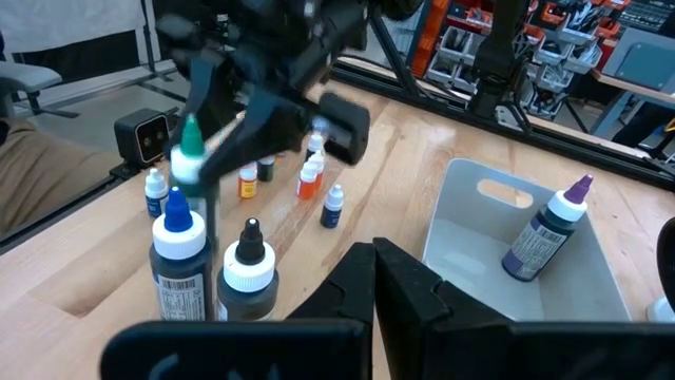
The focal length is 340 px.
Q: How long is the larger purple-tipped bottle at (544, 235) in reality? No need to be exact. Answer in a sentence.
A: At its longest, the larger purple-tipped bottle at (544, 235) measures roughly 119 millimetres.
Q: Please tell me the depth of the blue-tipped bottle at (181, 253) as seen from the camera. No need to be exact. Answer in a sentence.
A: The distance from the camera to the blue-tipped bottle at (181, 253) is 189 millimetres.
Q: Which one is closer up, the larger purple-tipped bottle at (544, 235) or the green-tipped bottle at (188, 152)? Answer in a sentence.
A: Looking at the larger purple-tipped bottle at (544, 235) and the green-tipped bottle at (188, 152), what sits nearer the lens is the green-tipped bottle.
